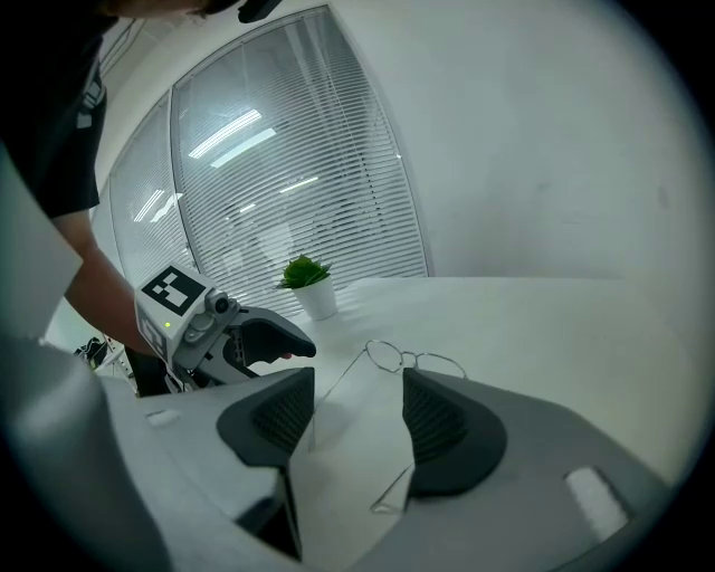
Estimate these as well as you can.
Operator: What is the distance between the camera and the spot at pixel [456, 299] (millimeters)?
Robot: Close to 323 mm.
Operator: Would the lenses at [384, 355] be more than 500 mm from the camera in this shot?
Robot: nope
Operator: Which one's further back, the spot at pixel [438, 288] or the spot at pixel [298, 211]?
Robot: The spot at pixel [298, 211], it's more distant.
Operator: From the camera, how far is the spot at pixel [494, 379] (millimeters)?
Robot: Looks like 143 mm.
Operator: The spot at pixel [438, 288] from the spot at pixel [298, 211], distance (millimeters)?
Robot: That's roughly 588 mm.
